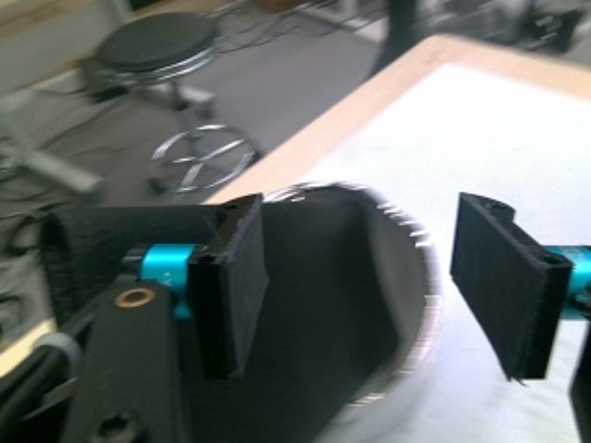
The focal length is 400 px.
What is the depth value of point (337,24)? No need to be exact.
about 7 feet

Camera distance of point (126,161)? No need to be exact.
about 5 feet

Distance, point (24,388) to point (72,122)? No need to be exact.
about 7 feet

Could you estimate how far point (150,189) is from the camera? No need to be exact.
about 5 feet

